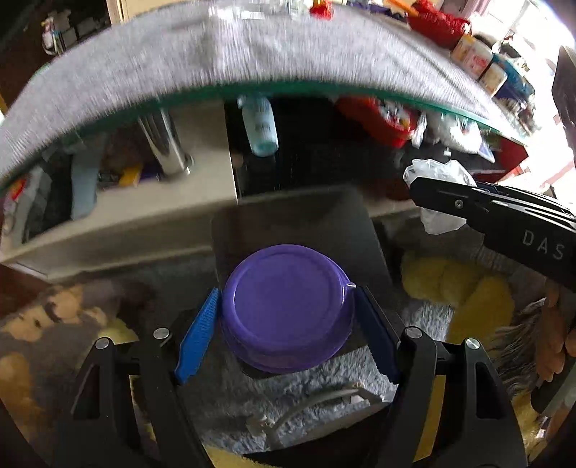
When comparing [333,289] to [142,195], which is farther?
[142,195]

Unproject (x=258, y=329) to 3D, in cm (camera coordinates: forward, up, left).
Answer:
(9.6, -4.6, 1.4)

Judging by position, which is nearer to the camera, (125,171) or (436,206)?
(436,206)

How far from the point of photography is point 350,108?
1.123 feet

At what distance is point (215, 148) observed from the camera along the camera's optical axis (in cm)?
28.1

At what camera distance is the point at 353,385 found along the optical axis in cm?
35.9

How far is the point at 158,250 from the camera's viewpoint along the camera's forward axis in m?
0.362

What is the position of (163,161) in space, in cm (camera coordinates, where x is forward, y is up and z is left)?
(22.6, 8.3, 14.9)

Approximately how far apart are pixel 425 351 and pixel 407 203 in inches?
19.86

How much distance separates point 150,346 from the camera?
59 mm

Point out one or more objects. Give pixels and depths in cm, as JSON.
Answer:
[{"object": "dark bin", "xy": [288, 223], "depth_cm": 25.0}, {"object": "bench", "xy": [251, 54], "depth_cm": 12.0}, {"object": "purple bowl", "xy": [286, 306], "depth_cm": 10.2}, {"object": "white plastic bag", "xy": [437, 172], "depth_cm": 13.1}]

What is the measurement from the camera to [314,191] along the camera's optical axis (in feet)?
0.969

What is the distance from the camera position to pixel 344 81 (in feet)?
0.405

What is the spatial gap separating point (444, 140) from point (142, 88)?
0.496 m

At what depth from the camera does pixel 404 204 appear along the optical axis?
1.587 feet

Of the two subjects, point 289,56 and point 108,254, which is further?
point 108,254

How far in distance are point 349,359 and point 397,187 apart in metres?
0.381

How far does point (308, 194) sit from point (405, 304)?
0.396m
